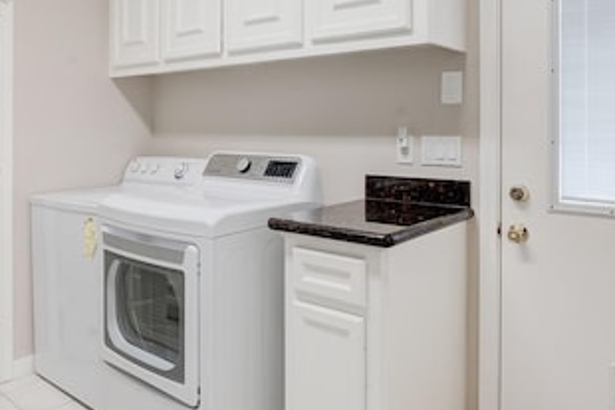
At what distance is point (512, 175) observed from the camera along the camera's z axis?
6.14 ft

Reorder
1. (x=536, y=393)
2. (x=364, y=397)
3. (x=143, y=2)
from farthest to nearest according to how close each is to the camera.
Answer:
1. (x=143, y=2)
2. (x=536, y=393)
3. (x=364, y=397)

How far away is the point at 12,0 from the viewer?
95.1 inches

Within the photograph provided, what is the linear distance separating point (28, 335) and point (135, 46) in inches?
59.4

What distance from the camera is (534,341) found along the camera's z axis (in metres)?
1.91

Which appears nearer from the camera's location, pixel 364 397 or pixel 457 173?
pixel 364 397

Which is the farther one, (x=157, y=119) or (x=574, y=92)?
(x=157, y=119)

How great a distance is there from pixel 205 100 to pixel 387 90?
1.09 meters

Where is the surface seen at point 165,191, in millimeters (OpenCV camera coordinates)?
(-701, -83, 2689)

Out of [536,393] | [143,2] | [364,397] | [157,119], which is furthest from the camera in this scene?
[157,119]

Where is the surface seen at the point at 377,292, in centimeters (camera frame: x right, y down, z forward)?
(19, 23, 156)

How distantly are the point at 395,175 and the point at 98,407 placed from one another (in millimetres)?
1513

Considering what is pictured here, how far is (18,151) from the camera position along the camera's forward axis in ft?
8.39

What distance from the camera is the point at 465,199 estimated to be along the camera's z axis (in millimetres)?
1975

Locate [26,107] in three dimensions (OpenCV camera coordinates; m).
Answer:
(-1.35, -0.48, 2.55)

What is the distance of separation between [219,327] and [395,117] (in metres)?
1.02

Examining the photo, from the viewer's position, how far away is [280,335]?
6.69 ft

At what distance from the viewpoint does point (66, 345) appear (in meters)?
2.50

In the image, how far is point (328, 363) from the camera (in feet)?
5.59

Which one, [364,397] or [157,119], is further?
[157,119]

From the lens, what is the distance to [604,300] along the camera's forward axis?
1761 mm

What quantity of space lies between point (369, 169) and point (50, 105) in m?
1.62

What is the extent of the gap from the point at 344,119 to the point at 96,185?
4.74 ft
